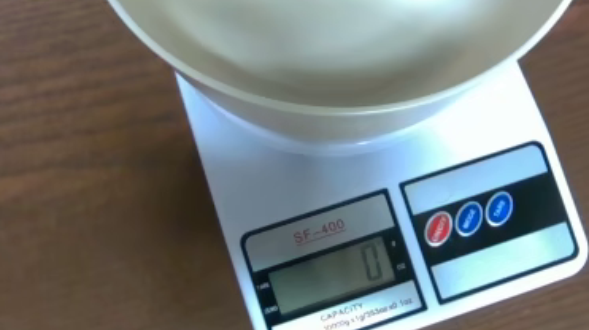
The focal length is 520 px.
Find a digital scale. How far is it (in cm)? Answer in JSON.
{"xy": [386, 237], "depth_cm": 22.4}
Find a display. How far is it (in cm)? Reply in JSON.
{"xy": [346, 270], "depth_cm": 22.2}
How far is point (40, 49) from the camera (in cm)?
25.9
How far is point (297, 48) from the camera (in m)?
0.22
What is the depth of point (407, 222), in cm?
22.5
